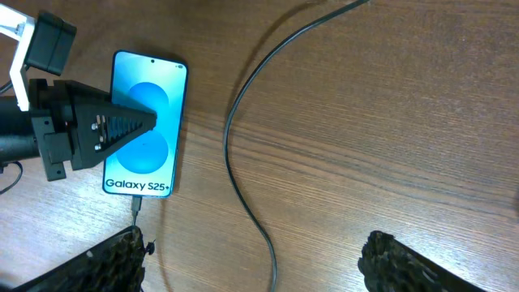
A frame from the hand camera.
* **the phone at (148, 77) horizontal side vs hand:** left
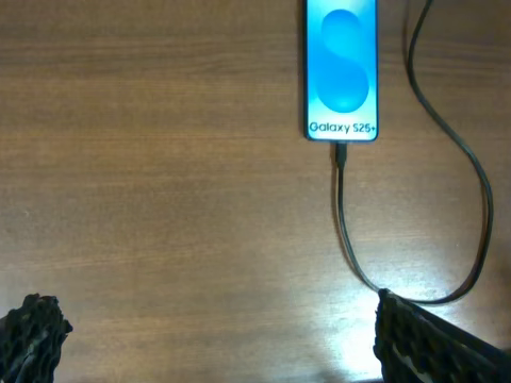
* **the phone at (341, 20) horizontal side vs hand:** right
